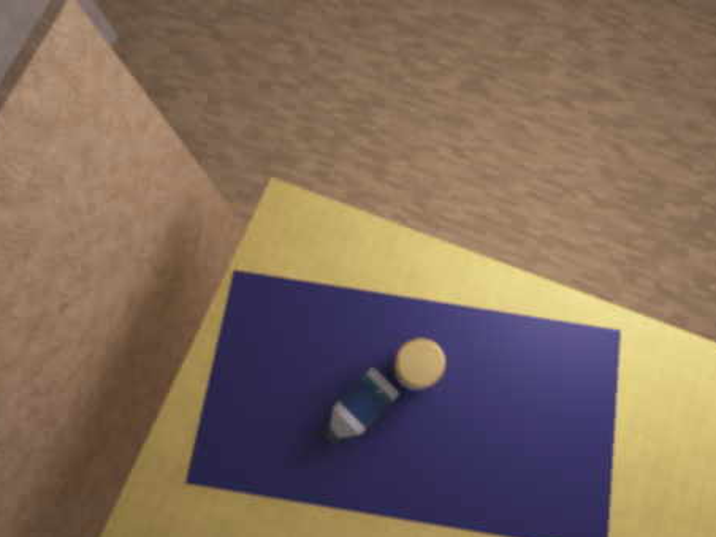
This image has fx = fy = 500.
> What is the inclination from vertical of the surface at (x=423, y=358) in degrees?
90
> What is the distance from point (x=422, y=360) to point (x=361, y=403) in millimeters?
121
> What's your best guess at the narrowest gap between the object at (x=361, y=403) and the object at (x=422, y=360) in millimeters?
16
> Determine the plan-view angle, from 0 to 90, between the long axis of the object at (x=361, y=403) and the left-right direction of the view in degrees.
45
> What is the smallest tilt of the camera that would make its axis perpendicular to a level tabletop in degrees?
16
